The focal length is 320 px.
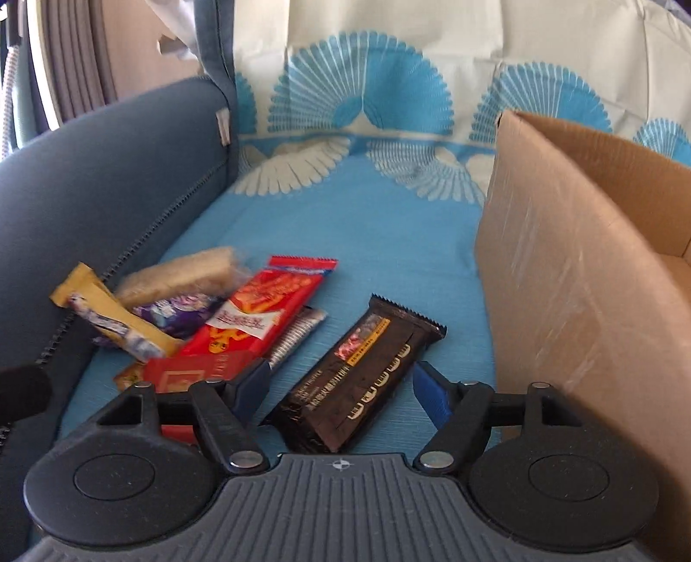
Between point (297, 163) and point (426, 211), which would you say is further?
point (297, 163)

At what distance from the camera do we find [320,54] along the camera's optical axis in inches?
14.50

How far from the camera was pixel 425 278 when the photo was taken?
0.815 feet

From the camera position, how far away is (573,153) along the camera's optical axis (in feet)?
0.621

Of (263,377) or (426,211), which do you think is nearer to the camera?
(263,377)

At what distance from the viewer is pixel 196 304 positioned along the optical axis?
207mm

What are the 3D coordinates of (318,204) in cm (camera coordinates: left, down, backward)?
(2.5, -9.3, -34.3)

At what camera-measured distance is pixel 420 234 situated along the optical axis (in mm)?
293

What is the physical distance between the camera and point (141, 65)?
55.5 centimetres

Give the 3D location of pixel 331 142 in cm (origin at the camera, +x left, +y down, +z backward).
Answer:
(1.5, -20.8, -42.4)

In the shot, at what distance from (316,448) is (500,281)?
15.2cm

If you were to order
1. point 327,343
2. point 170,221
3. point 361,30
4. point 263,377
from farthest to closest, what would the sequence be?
point 361,30, point 170,221, point 327,343, point 263,377

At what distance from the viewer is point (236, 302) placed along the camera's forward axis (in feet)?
0.736

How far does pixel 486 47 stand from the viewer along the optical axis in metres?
0.334

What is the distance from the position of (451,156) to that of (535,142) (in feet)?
1.032

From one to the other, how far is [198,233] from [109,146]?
13.8 cm

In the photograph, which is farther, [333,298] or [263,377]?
[333,298]

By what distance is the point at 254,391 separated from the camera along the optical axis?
0.110m

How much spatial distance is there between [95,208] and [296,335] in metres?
0.200

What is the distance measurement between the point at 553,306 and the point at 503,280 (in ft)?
0.251

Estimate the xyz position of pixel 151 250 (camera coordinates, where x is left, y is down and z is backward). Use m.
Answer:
(0.191, -0.039, -0.283)

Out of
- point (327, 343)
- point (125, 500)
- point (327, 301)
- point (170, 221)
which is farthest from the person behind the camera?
point (170, 221)

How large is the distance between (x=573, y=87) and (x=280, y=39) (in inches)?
17.86
